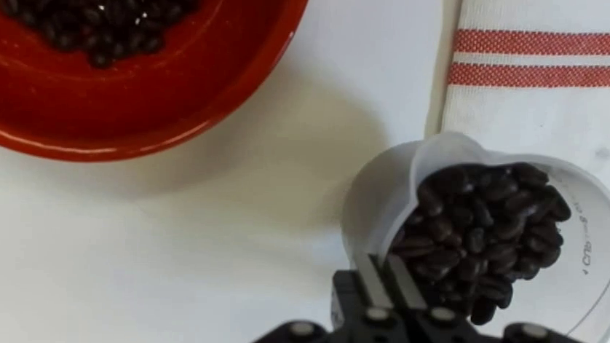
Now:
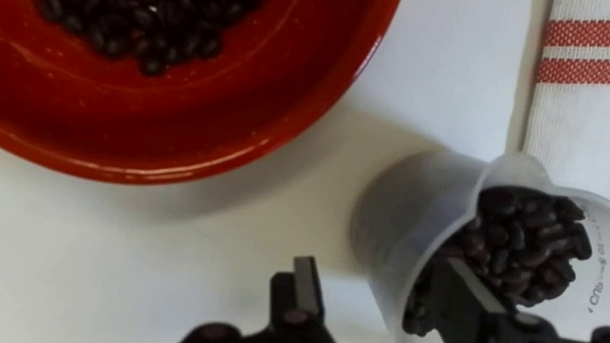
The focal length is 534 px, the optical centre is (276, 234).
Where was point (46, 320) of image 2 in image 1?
[4, 289]
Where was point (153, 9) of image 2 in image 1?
[101, 8]
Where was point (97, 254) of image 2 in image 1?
[51, 229]
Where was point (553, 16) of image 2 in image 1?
[461, 25]
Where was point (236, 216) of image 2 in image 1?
[179, 198]
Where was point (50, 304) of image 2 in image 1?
[7, 275]
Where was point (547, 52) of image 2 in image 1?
[456, 57]
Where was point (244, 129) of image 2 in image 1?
[175, 116]
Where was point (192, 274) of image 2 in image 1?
[139, 250]
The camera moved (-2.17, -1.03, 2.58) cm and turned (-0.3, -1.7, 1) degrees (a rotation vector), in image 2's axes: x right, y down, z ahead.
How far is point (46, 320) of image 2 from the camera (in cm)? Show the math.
In image 1: (4, 289)
Lens distortion: small
Without the rotation = (4, 289) rotated by (0.3, 1.7, -1) degrees = (25, 290)
Parallax in y = 290 − 320 = -30 px
Pixels from centre = 290 − 234 = 56 px
Depth = (focal length × move down − pixels from centre × move ahead) / parallax = (534 × (-1.03) − 56 × 2.58) / (-30) = (-550.02 − 144.48) / (-30) = -694.5 / (-30) = 23.1 cm
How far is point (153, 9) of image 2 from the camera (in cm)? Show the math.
In image 1: (101, 8)
Lens distortion: small
Without the rotation = (101, 8) rotated by (0.3, 1.7, -1) degrees = (114, 10)
Parallax in x = 114 − 153 = -39 px
Pixels from centre = 114 − 276 = -162 px
Depth = (focal length × move right − pixels from centre × move ahead) / parallax = (534 × (-2.17) − (-162) × 2.58) / (-39) = (-1158.78 − (-417.96)) / (-39) = -740.82 / (-39) = 19.0 cm
